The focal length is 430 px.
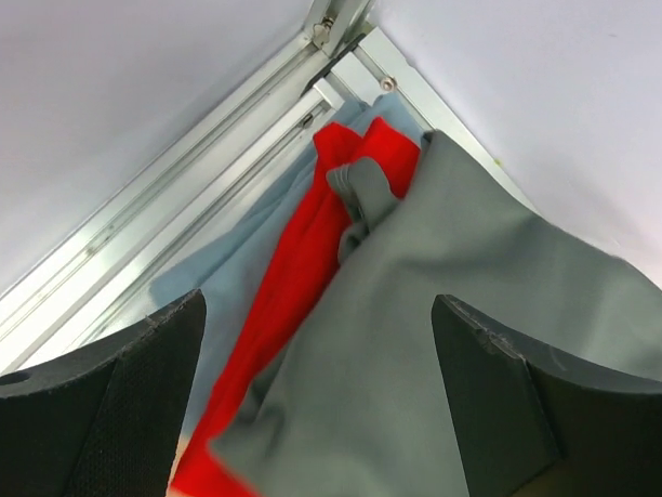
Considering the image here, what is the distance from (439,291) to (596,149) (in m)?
0.15

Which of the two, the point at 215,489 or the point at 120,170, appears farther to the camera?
the point at 120,170

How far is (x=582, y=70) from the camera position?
22.4 centimetres

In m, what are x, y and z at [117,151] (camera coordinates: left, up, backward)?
(0.109, 0.050, -0.215)

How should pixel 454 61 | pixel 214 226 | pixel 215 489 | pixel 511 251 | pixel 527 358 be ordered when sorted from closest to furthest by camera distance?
pixel 527 358, pixel 215 489, pixel 511 251, pixel 214 226, pixel 454 61

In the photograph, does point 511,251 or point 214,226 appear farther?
point 214,226

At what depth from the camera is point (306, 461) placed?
168 mm

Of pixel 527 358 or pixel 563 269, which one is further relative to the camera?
pixel 563 269

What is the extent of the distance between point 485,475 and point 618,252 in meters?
0.27

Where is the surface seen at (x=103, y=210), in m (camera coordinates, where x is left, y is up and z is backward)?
(0.130, 0.022, -0.242)

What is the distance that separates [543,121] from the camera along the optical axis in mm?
267

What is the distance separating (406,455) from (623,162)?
8.29 inches

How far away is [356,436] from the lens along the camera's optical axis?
168mm

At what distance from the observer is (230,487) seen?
188mm

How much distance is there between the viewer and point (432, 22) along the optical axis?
0.887ft

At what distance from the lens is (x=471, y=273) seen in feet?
0.66

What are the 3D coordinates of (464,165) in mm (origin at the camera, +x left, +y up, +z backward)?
(-70, 44, -222)

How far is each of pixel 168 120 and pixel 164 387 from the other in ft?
0.56

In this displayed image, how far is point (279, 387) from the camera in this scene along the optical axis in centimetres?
16.7

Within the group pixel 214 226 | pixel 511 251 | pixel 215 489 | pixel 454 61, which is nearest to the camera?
pixel 215 489

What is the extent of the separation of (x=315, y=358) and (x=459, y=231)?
95 millimetres

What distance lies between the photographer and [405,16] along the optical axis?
283mm

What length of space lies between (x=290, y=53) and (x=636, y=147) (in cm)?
22.9
